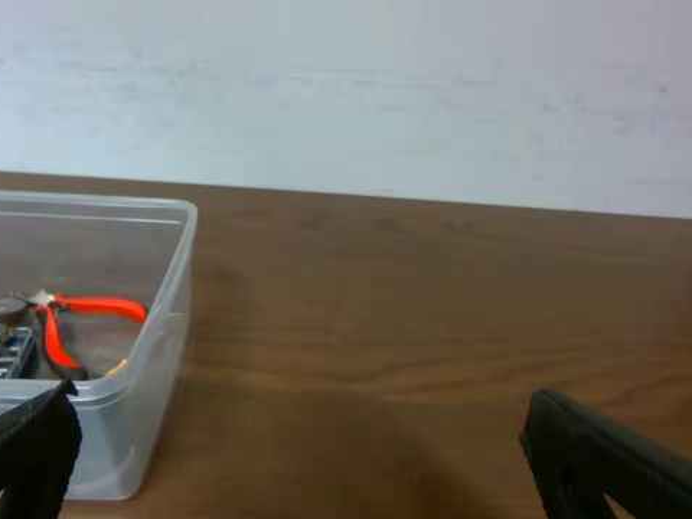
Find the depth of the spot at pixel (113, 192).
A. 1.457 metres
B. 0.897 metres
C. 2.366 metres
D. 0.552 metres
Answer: D
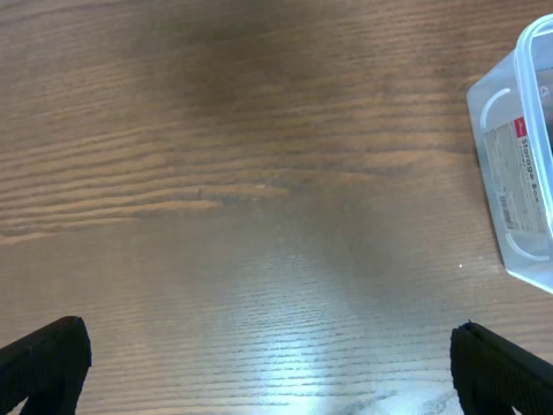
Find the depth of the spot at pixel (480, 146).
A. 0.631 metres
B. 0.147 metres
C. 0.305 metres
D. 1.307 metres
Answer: C
